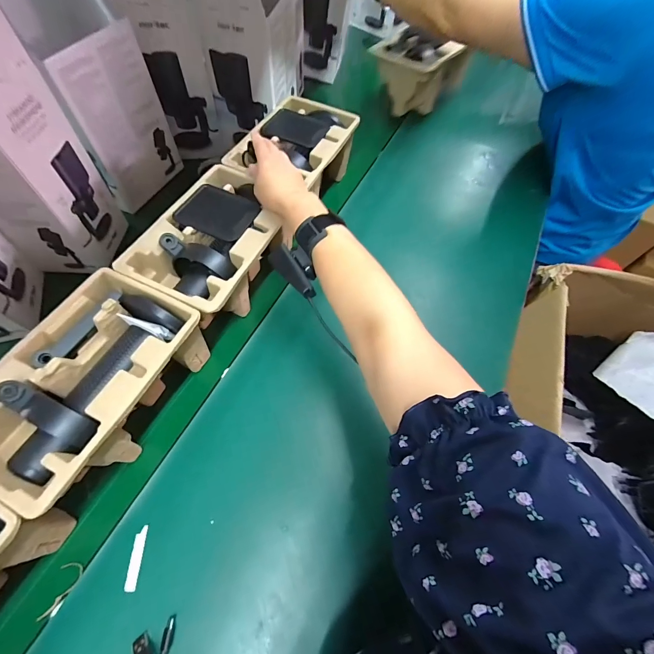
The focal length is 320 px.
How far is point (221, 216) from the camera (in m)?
0.443
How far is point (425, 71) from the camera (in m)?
0.660
